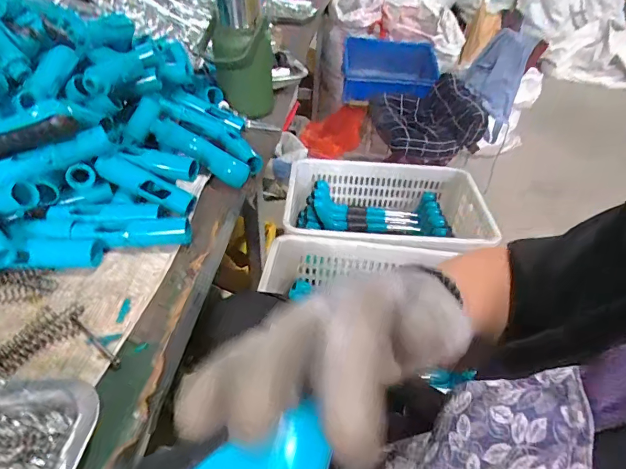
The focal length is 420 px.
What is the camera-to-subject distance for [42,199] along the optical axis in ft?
1.543

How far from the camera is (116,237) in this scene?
45.3cm

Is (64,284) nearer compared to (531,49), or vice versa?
(64,284)

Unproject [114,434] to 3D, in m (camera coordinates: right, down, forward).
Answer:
(-0.150, 0.151, 0.318)

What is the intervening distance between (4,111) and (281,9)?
41.07 inches

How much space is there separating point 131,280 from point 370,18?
169.6 centimetres

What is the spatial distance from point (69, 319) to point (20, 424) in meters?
0.103

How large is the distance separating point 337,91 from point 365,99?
1.207ft

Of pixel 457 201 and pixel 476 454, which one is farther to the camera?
pixel 457 201

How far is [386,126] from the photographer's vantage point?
4.238 ft

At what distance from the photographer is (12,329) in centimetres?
37.5

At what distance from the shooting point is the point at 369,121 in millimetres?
1841

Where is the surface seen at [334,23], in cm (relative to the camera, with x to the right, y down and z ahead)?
(9.1, -89.5, 175.3)

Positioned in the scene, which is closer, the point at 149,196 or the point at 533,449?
the point at 533,449

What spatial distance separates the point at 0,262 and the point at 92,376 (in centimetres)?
15.7

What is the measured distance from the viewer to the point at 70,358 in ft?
1.175

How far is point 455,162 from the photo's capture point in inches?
70.54

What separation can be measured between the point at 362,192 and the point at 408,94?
488 millimetres

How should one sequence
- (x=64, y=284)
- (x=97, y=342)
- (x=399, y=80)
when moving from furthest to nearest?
1. (x=399, y=80)
2. (x=64, y=284)
3. (x=97, y=342)

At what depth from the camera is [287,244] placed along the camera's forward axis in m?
0.961

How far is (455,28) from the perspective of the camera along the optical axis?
176.7 centimetres

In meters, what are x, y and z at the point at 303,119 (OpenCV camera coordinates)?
(-0.044, -0.566, 2.039)

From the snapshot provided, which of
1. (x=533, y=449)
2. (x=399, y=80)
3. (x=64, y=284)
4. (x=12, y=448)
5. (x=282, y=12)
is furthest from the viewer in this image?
(x=399, y=80)
